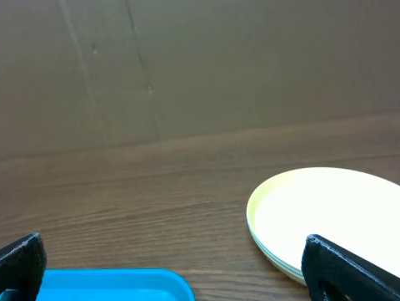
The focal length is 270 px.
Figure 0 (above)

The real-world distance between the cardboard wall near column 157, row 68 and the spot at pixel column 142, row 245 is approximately 387 millimeters.
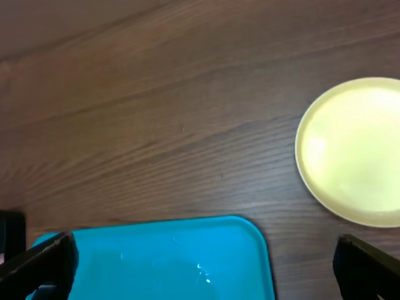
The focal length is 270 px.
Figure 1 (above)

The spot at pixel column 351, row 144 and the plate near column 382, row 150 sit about 37 millimeters from each other.
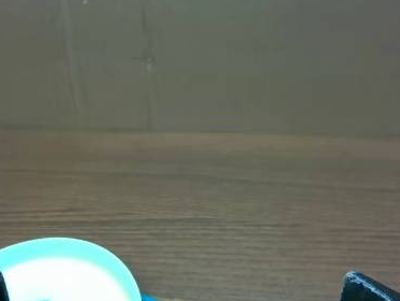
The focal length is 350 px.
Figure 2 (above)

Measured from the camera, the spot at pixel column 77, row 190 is 464 millimeters away.
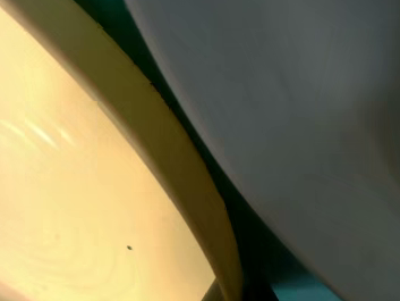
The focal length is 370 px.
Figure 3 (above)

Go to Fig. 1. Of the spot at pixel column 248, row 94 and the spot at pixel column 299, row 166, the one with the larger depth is the spot at pixel column 248, row 94.
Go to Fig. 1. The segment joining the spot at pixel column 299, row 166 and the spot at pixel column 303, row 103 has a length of 101 millimeters.
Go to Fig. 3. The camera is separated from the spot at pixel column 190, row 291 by 109 millimeters.
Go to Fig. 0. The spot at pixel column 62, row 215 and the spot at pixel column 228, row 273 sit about 299 millimeters from each other.
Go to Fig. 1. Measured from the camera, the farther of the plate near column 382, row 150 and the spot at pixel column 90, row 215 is the spot at pixel column 90, row 215.
